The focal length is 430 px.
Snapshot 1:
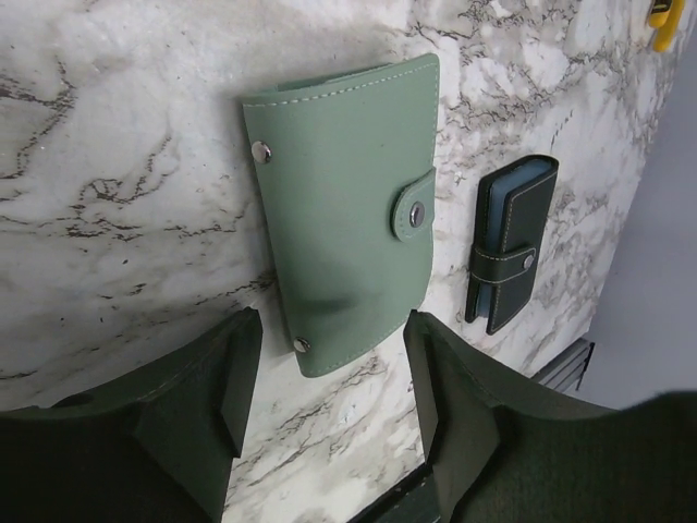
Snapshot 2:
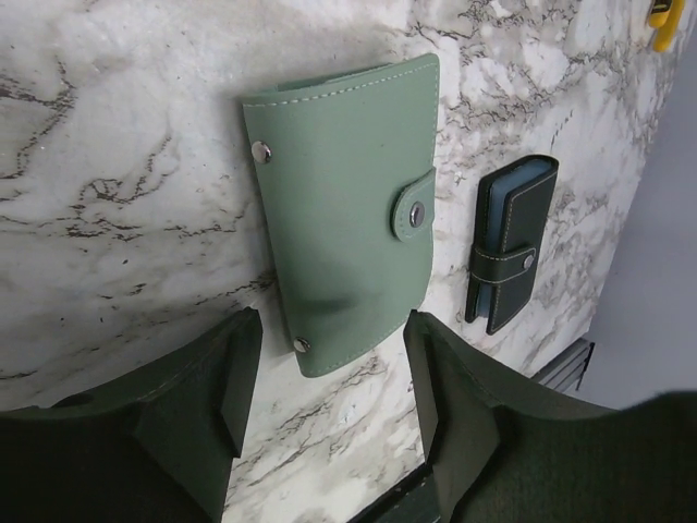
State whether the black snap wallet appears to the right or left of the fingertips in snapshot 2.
right

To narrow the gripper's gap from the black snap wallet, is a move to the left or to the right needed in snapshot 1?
right

